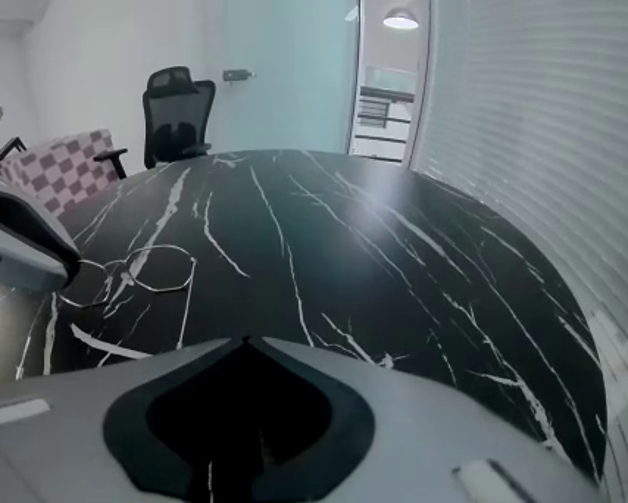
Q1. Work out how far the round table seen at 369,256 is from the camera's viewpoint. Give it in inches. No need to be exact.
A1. 10 in.

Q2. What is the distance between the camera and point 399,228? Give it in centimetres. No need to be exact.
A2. It's about 30 cm away.

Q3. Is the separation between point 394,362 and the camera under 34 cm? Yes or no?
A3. yes

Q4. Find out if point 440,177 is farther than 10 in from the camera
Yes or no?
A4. yes

